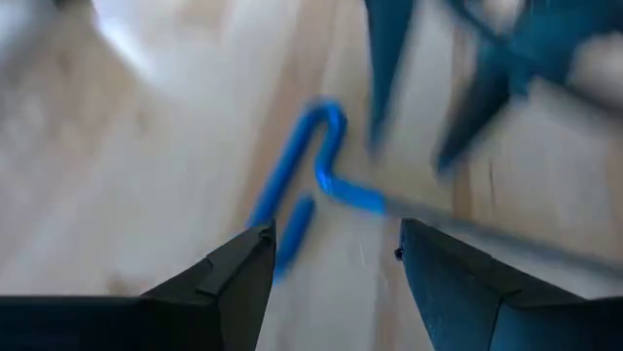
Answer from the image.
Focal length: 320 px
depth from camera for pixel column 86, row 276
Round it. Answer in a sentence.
It's 17 centimeters away.
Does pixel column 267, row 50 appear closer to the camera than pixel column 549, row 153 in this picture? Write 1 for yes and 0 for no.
0
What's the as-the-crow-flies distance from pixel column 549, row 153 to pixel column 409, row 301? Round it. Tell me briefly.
Just about 11 centimeters.
